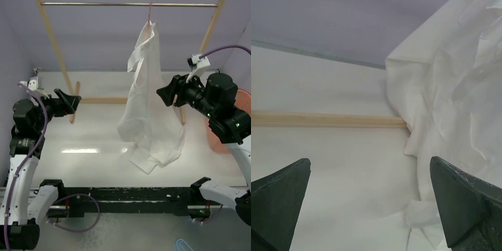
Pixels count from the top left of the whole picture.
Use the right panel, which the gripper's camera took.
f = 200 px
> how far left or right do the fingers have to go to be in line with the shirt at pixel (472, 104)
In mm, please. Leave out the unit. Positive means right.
186
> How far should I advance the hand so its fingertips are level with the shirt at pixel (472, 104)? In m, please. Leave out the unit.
0.211
